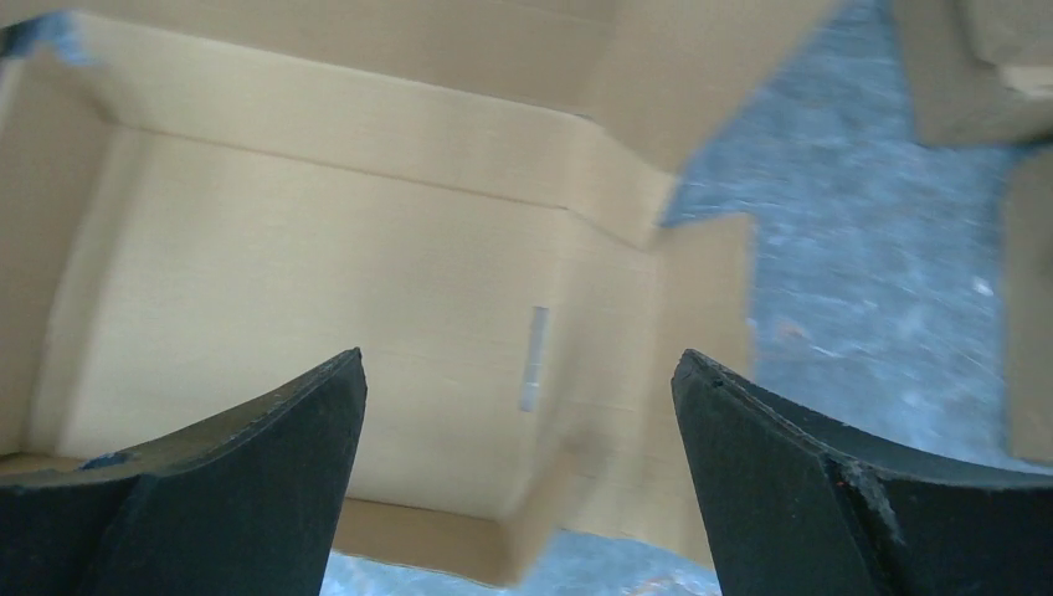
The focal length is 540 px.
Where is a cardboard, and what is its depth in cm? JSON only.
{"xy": [1028, 195], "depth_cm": 31.5}
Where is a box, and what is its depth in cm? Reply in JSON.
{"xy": [323, 176], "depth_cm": 32.0}
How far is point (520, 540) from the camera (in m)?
0.277
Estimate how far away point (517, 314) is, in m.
0.309
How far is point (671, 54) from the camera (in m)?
0.208
